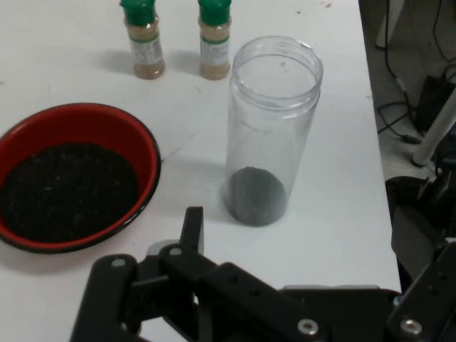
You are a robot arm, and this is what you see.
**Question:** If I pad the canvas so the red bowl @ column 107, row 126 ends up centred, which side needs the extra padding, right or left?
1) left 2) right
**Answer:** 1

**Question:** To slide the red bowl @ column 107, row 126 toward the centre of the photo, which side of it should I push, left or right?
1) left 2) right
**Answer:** 1

